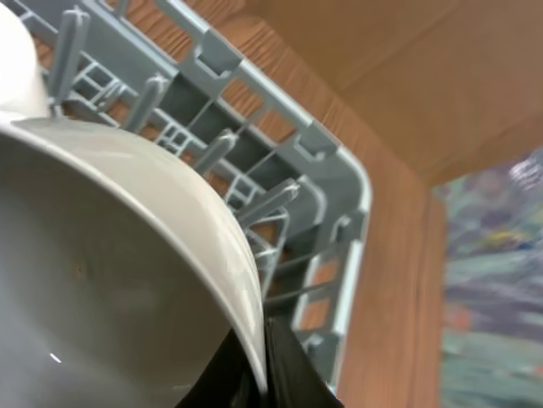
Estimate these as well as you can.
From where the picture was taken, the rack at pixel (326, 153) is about 27.8 cm away.
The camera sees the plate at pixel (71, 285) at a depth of 13.0 cm.
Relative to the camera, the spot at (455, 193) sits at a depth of 56.8 cm.
